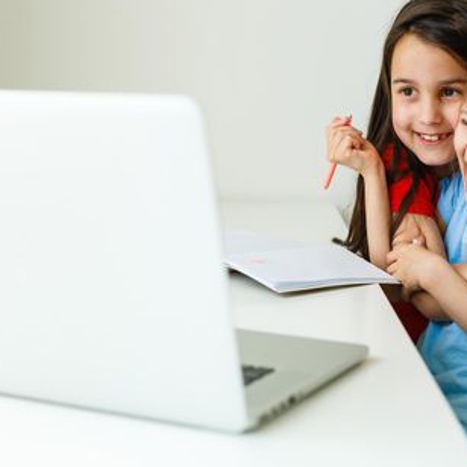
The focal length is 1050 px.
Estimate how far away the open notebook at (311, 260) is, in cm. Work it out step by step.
Opposite edges: (224, 262), (395, 279)
Physical size ~ 21.5 cm
Apparent size = sqrt((395 - 224)**2 + (279 - 262)**2) = 172 px
Depth = focal length * physical size / apparent size = 1050 * 21.5 / 172 = 131.2 cm
